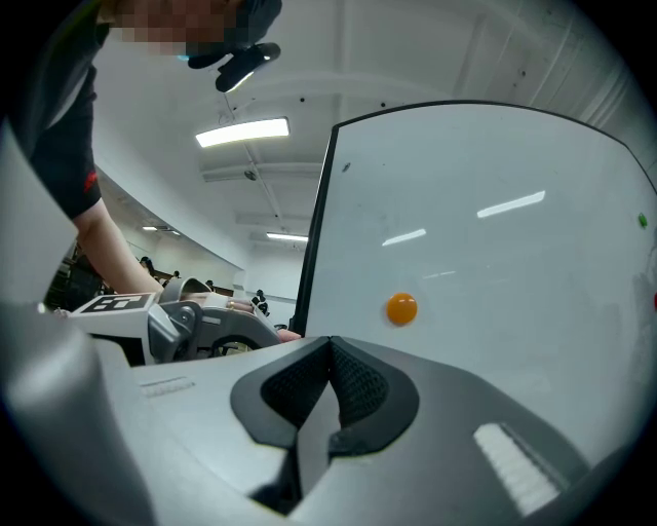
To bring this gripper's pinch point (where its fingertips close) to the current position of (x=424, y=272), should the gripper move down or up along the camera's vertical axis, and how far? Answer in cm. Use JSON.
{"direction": "up", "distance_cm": 4.0}

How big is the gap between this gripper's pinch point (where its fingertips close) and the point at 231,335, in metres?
0.08

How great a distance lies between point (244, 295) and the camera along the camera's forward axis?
474.5 cm

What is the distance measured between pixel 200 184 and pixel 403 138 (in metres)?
4.10

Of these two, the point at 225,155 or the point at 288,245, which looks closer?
the point at 225,155

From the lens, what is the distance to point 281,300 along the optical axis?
15.306 feet

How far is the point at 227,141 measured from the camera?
1354 millimetres

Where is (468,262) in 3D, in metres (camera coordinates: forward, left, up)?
(0.131, -0.148, -0.002)

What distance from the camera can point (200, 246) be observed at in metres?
3.06

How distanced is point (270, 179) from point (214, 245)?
89.92 inches

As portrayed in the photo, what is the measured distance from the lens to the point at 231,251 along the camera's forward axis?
13.623 ft

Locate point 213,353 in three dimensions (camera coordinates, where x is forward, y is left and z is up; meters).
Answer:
(0.108, 0.104, -0.084)

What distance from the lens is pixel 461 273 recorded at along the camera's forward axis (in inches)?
5.18

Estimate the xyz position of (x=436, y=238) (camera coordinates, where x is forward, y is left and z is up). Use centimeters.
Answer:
(15.6, -12.4, 2.5)

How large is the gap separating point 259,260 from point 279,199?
242.4cm

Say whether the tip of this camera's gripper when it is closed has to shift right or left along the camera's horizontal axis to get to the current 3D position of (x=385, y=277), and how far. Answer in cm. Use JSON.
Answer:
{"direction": "right", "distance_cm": 7.2}

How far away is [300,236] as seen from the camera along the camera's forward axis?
379.1 centimetres

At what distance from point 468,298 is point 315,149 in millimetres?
2950

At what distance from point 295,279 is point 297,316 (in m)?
4.73

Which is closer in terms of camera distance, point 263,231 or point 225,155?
point 225,155

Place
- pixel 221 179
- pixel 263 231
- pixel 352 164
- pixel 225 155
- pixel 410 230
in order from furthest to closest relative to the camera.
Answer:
1. pixel 263 231
2. pixel 221 179
3. pixel 225 155
4. pixel 352 164
5. pixel 410 230

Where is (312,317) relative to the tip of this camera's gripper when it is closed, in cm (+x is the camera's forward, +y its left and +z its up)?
(8.8, 1.4, -2.1)

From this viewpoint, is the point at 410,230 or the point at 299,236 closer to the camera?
the point at 410,230

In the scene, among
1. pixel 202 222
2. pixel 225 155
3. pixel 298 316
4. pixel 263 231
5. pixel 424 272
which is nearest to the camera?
pixel 424 272

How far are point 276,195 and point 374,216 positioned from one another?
3.65m

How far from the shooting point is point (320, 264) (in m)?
0.22

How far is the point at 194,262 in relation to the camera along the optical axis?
431.7 cm
